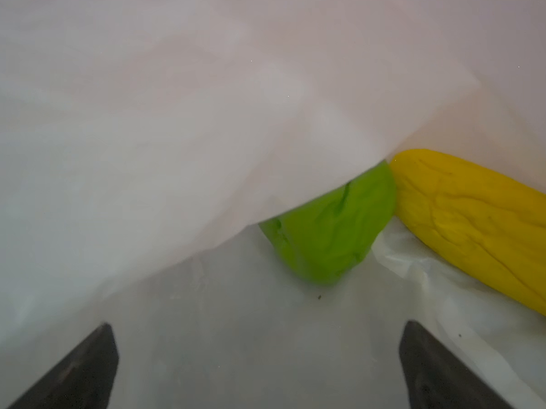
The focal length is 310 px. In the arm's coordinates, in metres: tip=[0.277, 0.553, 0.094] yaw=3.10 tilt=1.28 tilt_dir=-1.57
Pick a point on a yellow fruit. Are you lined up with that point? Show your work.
Yellow fruit: pixel (510, 235)
Going straight down, the gripper lands at: (275, 397)
Error right in the picture ≈ 0.117 m
Error up in the picture ≈ 0.048 m
Picture right, in the arm's axes = (cos(yaw), sin(yaw)) = (cos(3.10), sin(3.10)) = (-0.999, 0.042)
Picture up, in the arm's axes = (-sin(yaw), cos(yaw)) = (-0.042, -0.999)
Move = error right × picture right + error up × picture up = 0.117 × (-0.999, 0.042) + 0.048 × (-0.042, -0.999) = (-0.119, -0.043) m
Target = tip + move = (0.277, 0.553) + (-0.119, -0.043) = (0.158, 0.510) m
Length of the move = √((-0.119)² + (-0.043)²) = 0.127 m
Lined up (within 0.02 m)? 0.127 ≥ 0.02, so no
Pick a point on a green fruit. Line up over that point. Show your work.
Green fruit: pixel (322, 237)
Going straight down, the gripper lands at: (275, 397)
Error right in the picture ≈ 0.029 m
Error up in the picture ≈ 0.048 m
Picture right, in the arm's axes = (cos(yaw), sin(yaw)) = (cos(3.10), sin(3.10)) = (-0.999, 0.042)
Picture up, in the arm's axes = (-sin(yaw), cos(yaw)) = (-0.042, -0.999)
Move = error right × picture right + error up × picture up = 0.029 × (-0.999, 0.042) + 0.048 × (-0.042, -0.999) = (-0.031, -0.047) m
Target = tip + move = (0.277, 0.553) + (-0.031, -0.047) = (0.246, 0.506) m
Length of the move = √((-0.031)² + (-0.047)²) = 0.056 m
Lined up already (within 0.02 m)? 0.056 ≥ 0.02, so no
